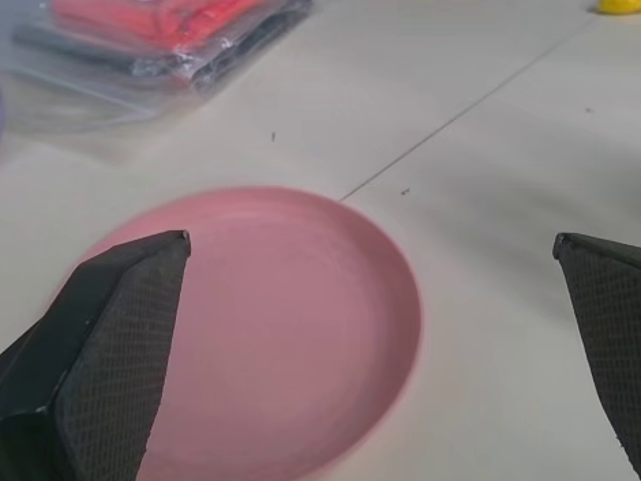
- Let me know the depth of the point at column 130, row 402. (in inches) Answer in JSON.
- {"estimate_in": 3.0}
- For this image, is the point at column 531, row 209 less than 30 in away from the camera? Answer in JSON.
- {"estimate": true}
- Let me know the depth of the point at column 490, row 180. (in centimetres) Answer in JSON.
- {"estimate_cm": 38.5}
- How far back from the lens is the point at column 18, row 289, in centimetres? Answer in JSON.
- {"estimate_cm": 32.7}
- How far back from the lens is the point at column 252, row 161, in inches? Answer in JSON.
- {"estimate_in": 16.2}
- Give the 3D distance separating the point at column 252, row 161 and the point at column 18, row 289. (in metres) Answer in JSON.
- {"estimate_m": 0.180}
